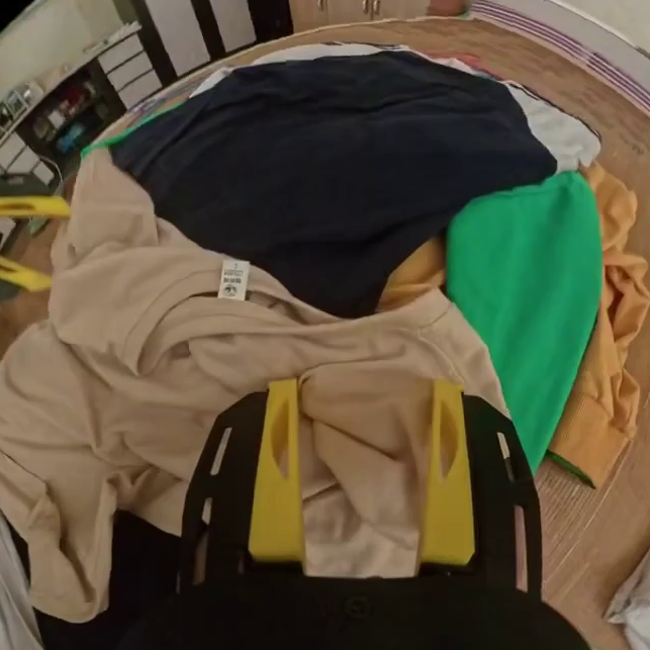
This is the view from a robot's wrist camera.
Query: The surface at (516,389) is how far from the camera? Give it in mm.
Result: 167 mm
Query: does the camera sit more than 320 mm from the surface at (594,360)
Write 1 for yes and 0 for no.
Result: 0
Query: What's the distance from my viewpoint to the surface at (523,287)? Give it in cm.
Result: 18.7 cm
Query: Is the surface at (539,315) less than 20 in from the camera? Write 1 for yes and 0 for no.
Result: 1
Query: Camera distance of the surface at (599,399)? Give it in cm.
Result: 16.0 cm
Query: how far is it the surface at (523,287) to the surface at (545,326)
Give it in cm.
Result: 3.4 cm
